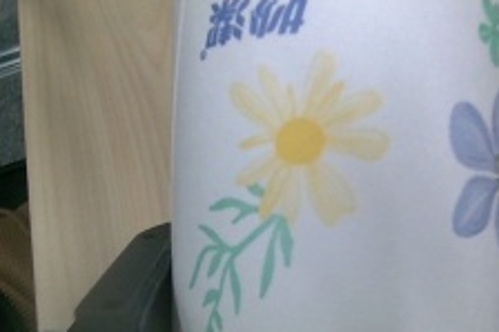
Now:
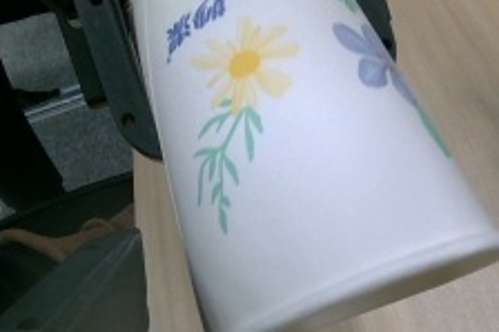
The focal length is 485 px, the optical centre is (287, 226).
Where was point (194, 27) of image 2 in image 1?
moved
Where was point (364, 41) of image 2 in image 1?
moved
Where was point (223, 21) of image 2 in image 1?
moved
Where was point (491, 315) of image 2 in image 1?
hidden
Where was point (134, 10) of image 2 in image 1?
moved
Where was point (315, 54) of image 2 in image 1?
moved
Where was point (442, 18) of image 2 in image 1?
out of view
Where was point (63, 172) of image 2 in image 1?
out of view
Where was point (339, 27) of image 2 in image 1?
moved
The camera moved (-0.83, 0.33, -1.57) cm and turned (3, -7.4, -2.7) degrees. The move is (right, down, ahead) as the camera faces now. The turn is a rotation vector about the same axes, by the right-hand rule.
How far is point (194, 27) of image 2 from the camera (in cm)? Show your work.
Match in image 1: it moved, so can't triangulate
Estimated depth: about 9.5 cm
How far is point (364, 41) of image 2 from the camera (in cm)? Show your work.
Match in image 1: it moved, so can't triangulate
Estimated depth: about 9.3 cm
